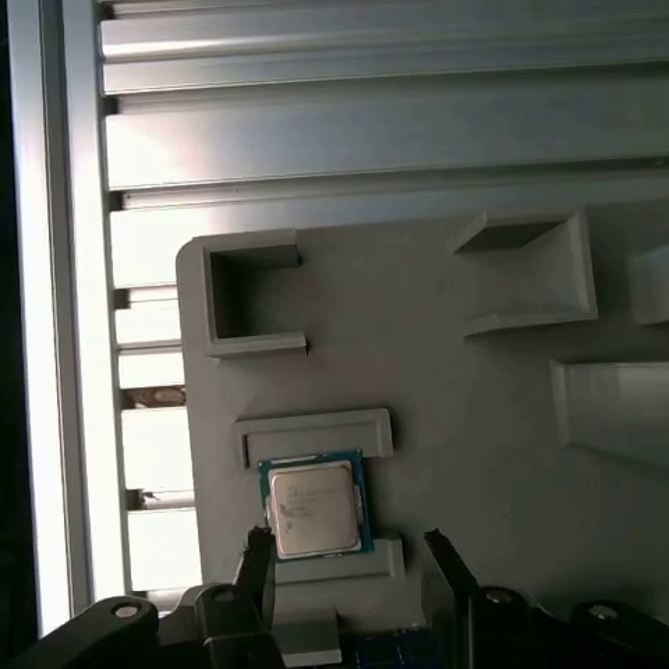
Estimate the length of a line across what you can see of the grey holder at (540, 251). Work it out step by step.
True size: about 3.7 cm
Edges: (515, 215), (530, 327)
Size in pixels = sqrt((530 - 515)^2 + (327 - 215)^2) = 113 px
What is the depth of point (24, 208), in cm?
22.2
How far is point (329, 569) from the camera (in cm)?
20.2
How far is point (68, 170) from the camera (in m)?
0.22
